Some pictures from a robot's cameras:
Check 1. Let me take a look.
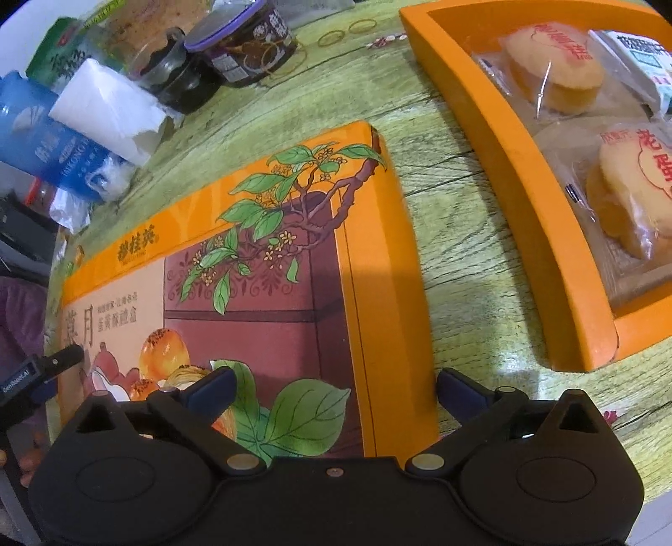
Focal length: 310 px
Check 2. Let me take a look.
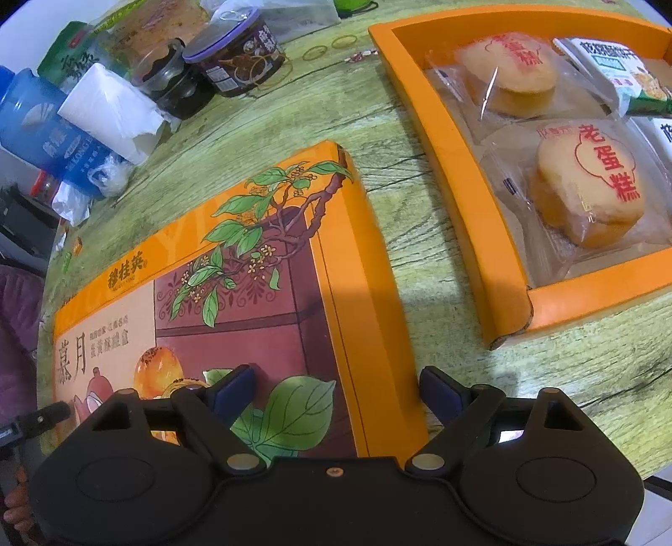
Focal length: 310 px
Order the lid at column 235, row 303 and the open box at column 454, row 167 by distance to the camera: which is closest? The open box
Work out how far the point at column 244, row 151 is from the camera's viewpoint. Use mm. 273 mm
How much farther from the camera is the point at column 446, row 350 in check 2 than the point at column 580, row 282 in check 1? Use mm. 71 mm
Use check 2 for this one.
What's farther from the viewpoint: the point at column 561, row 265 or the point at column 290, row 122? The point at column 290, row 122
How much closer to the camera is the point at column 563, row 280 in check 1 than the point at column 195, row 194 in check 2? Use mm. 192 mm
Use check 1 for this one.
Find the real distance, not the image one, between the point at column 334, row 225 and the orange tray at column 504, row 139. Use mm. 85 mm
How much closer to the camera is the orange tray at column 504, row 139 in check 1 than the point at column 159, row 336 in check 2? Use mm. 69 mm
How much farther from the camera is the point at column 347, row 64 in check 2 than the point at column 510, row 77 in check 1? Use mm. 129 mm
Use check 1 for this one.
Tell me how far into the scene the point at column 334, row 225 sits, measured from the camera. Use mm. 141 mm
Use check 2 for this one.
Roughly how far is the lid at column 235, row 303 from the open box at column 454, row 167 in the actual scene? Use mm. 122 mm
